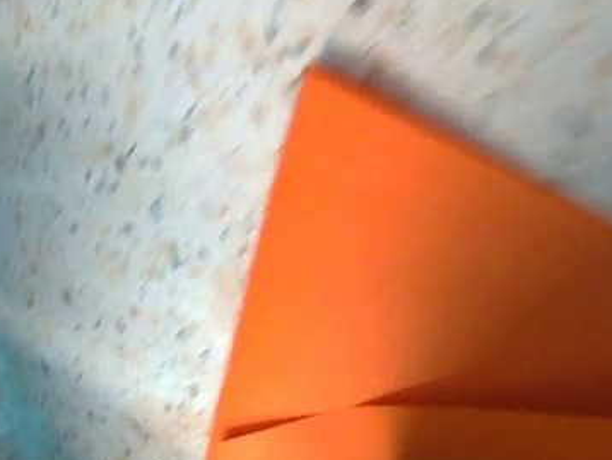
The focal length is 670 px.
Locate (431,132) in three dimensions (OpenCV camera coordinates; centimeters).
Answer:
(1.5, -1.1, 7.8)

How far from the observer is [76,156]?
137 millimetres

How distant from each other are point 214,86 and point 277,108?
0.014 meters

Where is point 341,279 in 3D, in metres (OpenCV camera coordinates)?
(0.005, 0.007, 0.091)

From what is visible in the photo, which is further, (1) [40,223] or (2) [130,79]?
(1) [40,223]

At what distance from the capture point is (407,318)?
0.273ft

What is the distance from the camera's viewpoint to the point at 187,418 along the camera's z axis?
126 mm

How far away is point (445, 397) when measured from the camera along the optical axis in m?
0.081

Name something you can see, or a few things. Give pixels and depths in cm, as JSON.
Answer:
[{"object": "paper", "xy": [486, 332], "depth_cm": 7.5}]

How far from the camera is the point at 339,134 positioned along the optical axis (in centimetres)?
8.7

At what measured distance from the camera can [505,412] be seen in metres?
0.075

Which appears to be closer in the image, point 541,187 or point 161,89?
point 541,187

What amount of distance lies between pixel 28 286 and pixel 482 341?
0.405ft

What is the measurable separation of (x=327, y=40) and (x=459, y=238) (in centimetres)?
3.1

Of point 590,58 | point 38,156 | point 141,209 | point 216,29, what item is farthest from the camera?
point 38,156

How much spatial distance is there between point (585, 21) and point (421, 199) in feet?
0.086

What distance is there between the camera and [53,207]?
148mm

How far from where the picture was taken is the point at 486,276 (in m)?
0.074
